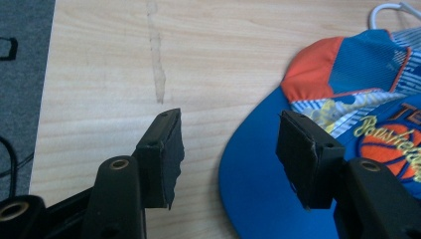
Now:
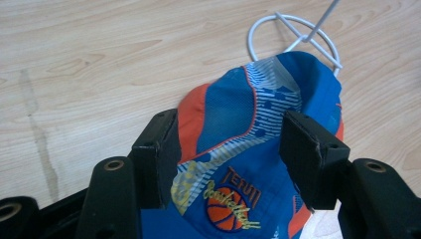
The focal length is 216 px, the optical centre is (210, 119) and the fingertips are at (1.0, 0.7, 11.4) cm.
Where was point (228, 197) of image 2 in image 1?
[402, 136]
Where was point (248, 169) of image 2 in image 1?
out of view
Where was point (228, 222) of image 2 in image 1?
[394, 166]
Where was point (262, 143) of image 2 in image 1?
out of view
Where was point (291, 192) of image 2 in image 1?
out of view
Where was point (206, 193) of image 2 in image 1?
[359, 130]
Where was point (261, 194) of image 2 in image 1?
out of view
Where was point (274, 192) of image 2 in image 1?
out of view
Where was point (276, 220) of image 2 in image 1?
out of view
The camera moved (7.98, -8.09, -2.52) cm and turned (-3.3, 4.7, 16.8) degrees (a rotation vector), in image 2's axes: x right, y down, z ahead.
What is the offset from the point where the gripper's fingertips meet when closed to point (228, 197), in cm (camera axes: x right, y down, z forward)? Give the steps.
In image 1: (402, 136)
Lens distortion: small
Without the rotation = (402, 136) rotated by (3.3, -4.7, -16.8) degrees = (369, 73)
Shift in x = 369 - 228 = 141 px
Pixels from centre = 369 - 210 = 159 px
Depth = (focal length × move right - pixels from centre × move ahead) / shift = (216 × 7.98 - 159 × (-2.52)) / 141 = (1723.68 - (-400.68)) / 141 = 2124.36 / 141 = 15.1 cm
Right of the camera = (x - centre x) × depth / focal length = (228 - 210) × 15.1 / 216 = 1.3 cm
Down from the camera = (y - centre y) × depth / focal length = (197 - 119) × 15.1 / 216 = 5.5 cm
Offset = (right, down, depth) - fingertips = (1.3, 5.5, 15.1) - (1.0, 0.7, 11.4) = (0.3, 4.8, 3.7) cm
Would closing now pinch that exact spot? no
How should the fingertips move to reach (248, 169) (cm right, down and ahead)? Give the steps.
In image 1: out of view, so can't triangulate
Depth by eye ≈ 14.8 cm
Right of the camera = (x - centre x) × depth / focal length = (248 - 210) × 14.8 / 216 = 2.6 cm
Down from the camera = (y - centre y) × depth / focal length = (169 - 119) × 14.8 / 216 = 3.4 cm
Offset = (right, down, depth) - fingertips = (2.6, 3.4, 14.8) - (1.0, 0.7, 11.4) = (1.6, 2.7, 3.4) cm
Would closing now pinch that exact spot? no
